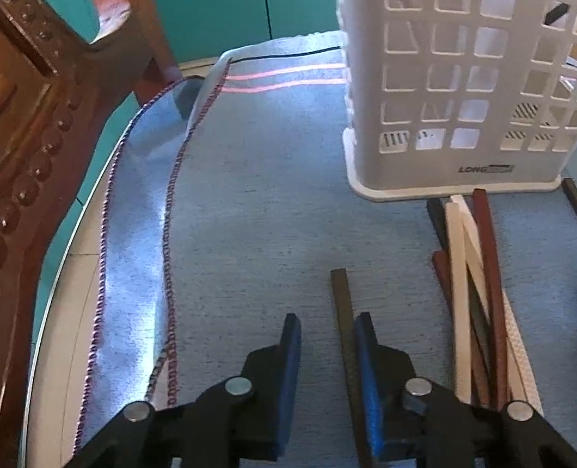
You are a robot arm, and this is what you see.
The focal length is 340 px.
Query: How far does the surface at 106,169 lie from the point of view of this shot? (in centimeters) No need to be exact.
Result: Its depth is about 88 centimeters.
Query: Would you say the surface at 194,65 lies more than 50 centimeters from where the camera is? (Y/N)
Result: Y
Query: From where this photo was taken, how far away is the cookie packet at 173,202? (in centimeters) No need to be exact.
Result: No cookie packet in view, so I can't say.
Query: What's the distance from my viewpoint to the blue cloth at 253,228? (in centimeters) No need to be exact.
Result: Close to 16 centimeters.
